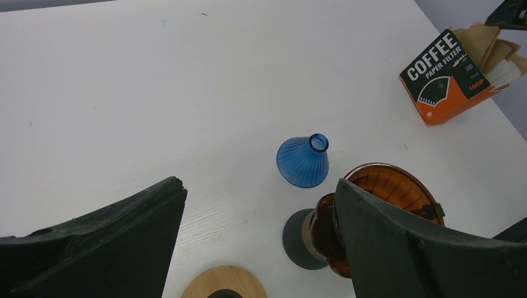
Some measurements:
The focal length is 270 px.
The separation between the fingertips and the blue ribbed translucent cone measures 28 centimetres.
